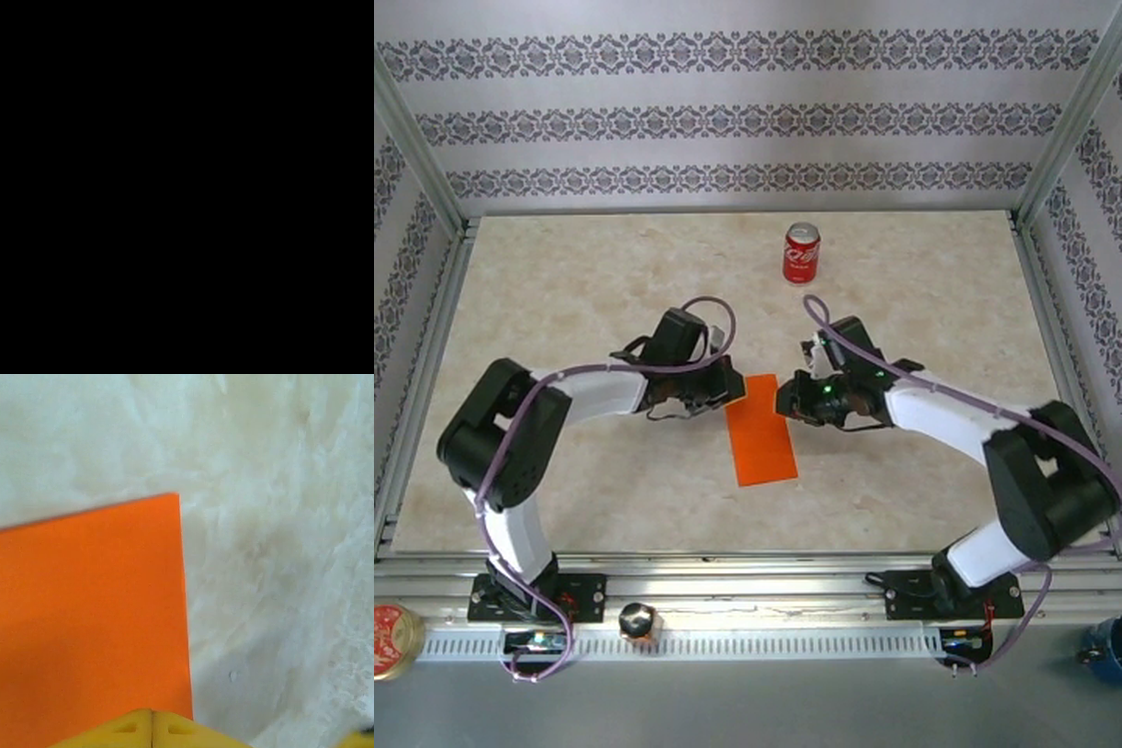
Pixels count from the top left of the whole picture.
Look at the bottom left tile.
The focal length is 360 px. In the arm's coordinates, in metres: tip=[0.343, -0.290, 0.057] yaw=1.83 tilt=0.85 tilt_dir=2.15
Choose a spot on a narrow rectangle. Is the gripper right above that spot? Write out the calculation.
Narrow rectangle: pixel (55, 623)
Where the gripper would land: (63, 681)
Offset right in the image ≈ -0.002 m
Offset up in the image ≈ 0.021 m
Image right, in the arm's axes = (cos(yaw), sin(yaw)) = (cos(1.83), sin(1.83)) = (-0.256, 0.967)
Image up, in the arm's axes = (-sin(yaw), cos(yaw)) = (-0.967, -0.256)
Move = offset right × image right + offset up × image up = -0.002 × (-0.256, 0.967) + 0.021 × (-0.967, -0.256) = (-0.020, -0.007) m
Target = tip + move = (0.343, -0.290) + (-0.020, -0.007) = (0.323, -0.297) m
Length of the move = √((-0.020)² + (-0.007)²) = 0.021 m
Lined up (within 0.02 m)? 0.021 ≥ 0.02, so no
